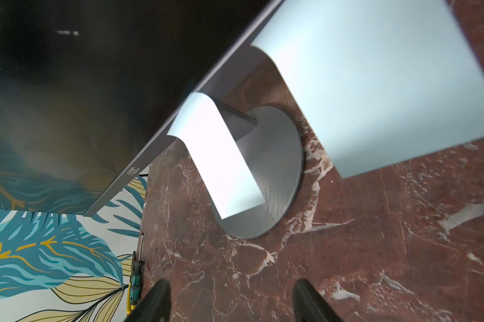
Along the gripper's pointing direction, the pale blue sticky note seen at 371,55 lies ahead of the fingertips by 2.0 cm.
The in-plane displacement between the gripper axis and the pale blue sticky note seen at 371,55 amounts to 4.9 cm right and 9.0 cm up.
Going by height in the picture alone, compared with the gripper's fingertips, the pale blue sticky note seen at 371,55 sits higher.
